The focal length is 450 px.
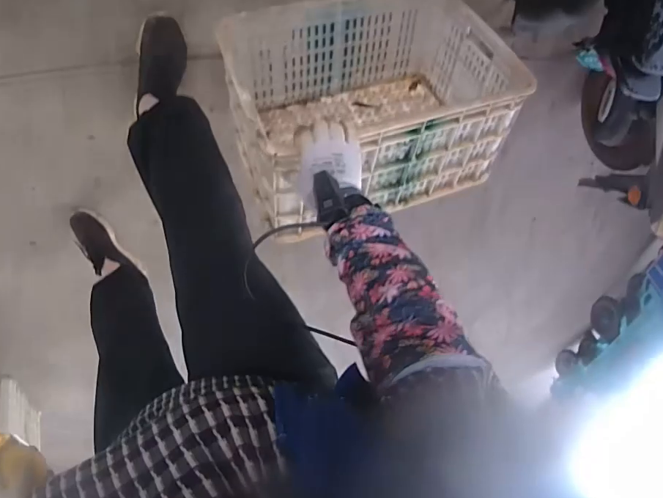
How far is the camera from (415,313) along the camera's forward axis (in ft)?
1.287

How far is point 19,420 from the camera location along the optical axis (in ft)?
5.091

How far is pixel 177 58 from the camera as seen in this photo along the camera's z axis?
798 mm

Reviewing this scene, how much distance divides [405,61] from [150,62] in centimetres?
60.7

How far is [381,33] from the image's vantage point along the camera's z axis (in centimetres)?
93.2

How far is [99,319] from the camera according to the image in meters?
0.832

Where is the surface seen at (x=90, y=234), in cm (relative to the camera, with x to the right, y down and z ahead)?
(-61.0, -2.4, 103.8)

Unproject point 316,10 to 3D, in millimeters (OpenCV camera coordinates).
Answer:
(-12, -462, 805)

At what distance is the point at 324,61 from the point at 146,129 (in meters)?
0.426

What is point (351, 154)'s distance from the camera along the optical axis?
60.1 centimetres

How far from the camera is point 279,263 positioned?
1.547 meters

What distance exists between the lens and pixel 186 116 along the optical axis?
2.453 ft

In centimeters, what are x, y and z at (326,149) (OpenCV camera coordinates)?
(-0.6, -12.9, 58.7)

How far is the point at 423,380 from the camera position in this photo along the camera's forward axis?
0.981ft

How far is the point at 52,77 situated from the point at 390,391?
858 mm
